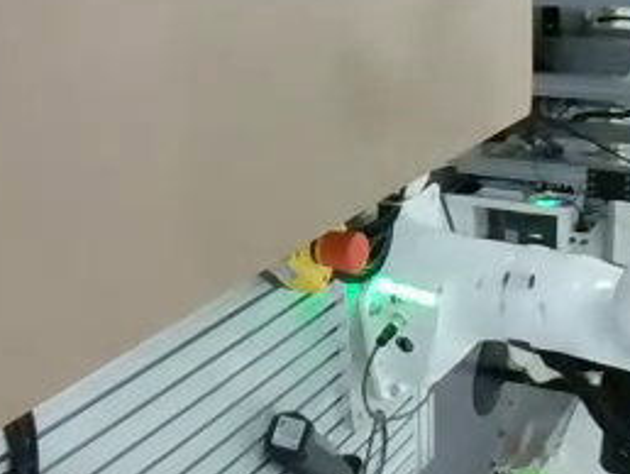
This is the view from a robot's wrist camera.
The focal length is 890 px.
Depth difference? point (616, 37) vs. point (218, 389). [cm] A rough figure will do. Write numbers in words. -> one hundred ninety-five centimetres
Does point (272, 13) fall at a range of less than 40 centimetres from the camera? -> no
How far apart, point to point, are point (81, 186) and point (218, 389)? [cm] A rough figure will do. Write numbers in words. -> thirty-seven centimetres
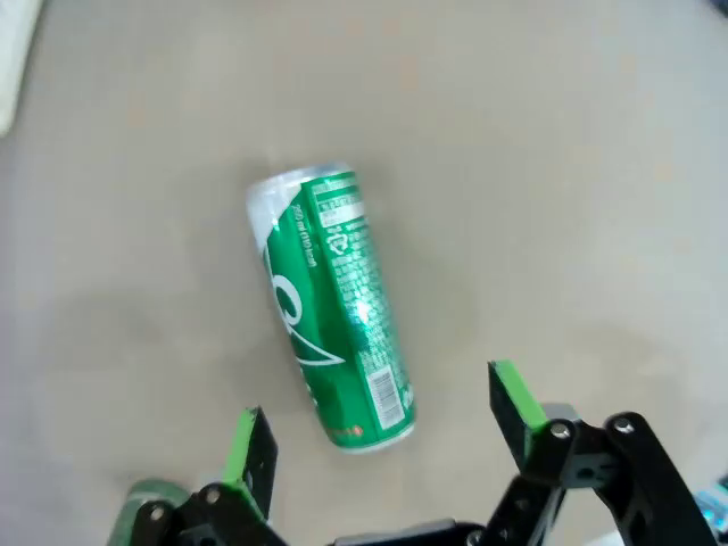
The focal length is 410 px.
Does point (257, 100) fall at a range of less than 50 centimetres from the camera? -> yes
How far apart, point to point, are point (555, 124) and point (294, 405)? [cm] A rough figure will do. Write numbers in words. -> twenty-four centimetres
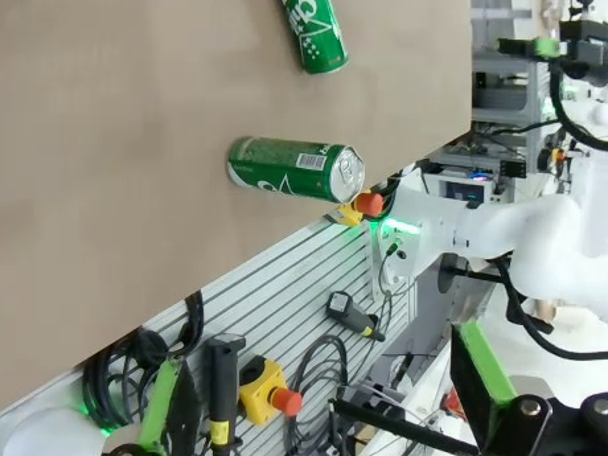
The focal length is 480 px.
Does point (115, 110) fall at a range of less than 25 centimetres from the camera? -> no
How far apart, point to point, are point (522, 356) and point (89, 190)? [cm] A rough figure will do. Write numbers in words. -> three hundred fifty-five centimetres
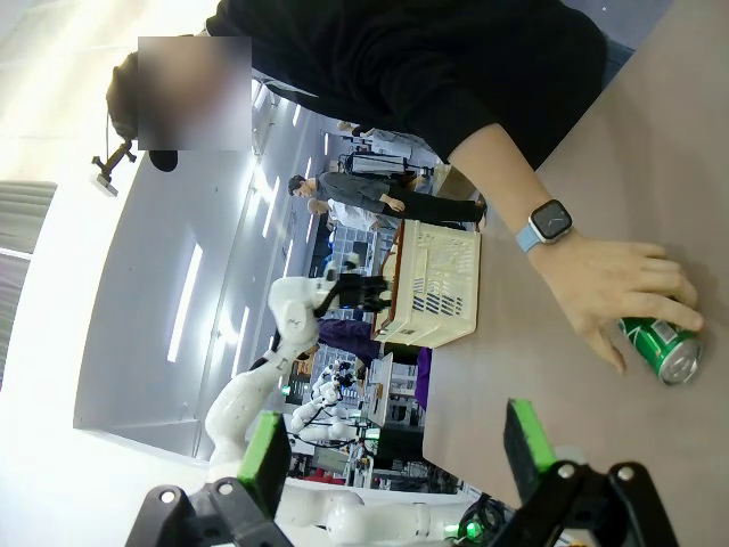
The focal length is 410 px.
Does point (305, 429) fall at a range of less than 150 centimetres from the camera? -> no
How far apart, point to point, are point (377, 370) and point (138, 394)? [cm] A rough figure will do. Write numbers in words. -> one hundred eighty-four centimetres
